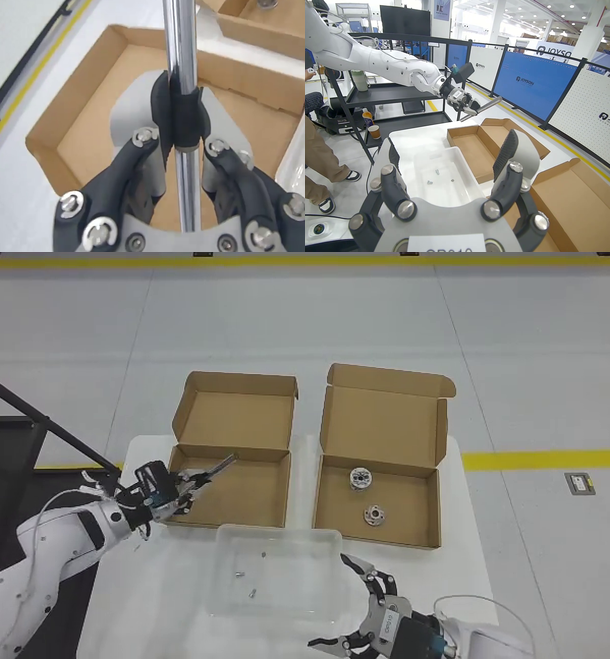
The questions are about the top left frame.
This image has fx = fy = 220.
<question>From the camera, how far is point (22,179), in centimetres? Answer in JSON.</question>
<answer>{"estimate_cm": 130.8}</answer>
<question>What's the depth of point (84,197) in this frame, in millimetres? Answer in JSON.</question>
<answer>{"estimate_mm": 82}</answer>
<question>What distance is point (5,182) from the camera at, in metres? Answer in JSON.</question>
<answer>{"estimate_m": 1.369}</answer>
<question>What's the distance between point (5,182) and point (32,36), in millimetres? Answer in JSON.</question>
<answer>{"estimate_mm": 1003}</answer>
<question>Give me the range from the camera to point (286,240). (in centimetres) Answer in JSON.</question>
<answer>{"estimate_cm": 6.7}</answer>
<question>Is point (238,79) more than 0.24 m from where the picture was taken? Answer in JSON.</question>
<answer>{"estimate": true}</answer>
